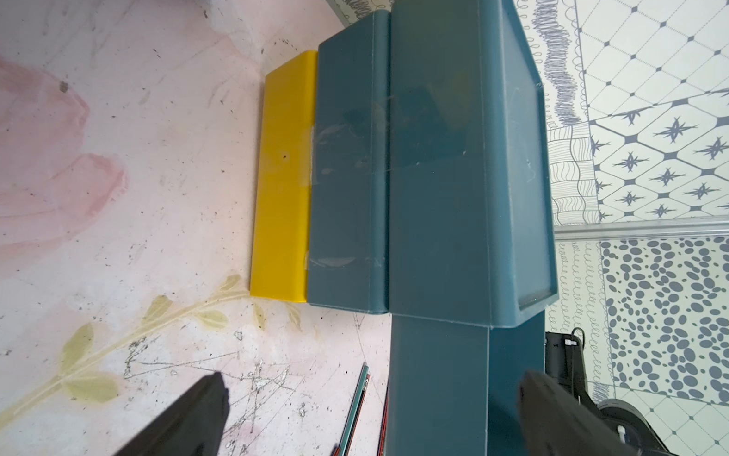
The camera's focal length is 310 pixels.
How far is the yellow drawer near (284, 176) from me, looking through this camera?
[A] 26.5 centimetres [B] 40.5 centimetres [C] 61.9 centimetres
A
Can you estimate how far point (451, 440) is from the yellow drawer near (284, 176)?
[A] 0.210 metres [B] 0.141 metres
A
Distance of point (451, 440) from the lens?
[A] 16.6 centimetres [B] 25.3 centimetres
A
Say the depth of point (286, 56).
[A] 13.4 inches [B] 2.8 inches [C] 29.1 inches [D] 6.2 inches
A
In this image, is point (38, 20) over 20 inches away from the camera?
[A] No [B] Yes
A
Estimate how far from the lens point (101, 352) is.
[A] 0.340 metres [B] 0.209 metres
B
